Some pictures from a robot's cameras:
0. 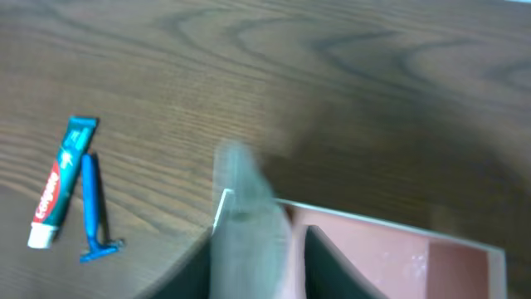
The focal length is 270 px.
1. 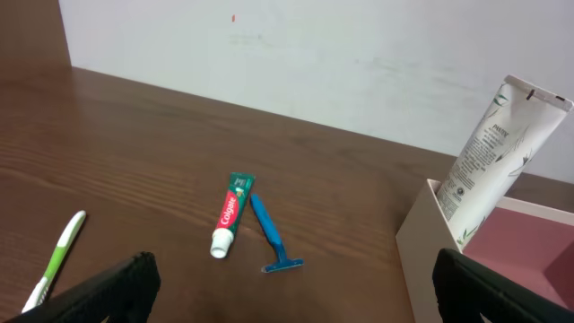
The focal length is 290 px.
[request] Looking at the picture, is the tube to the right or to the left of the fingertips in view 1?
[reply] right
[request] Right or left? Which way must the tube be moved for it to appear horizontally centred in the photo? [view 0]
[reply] right
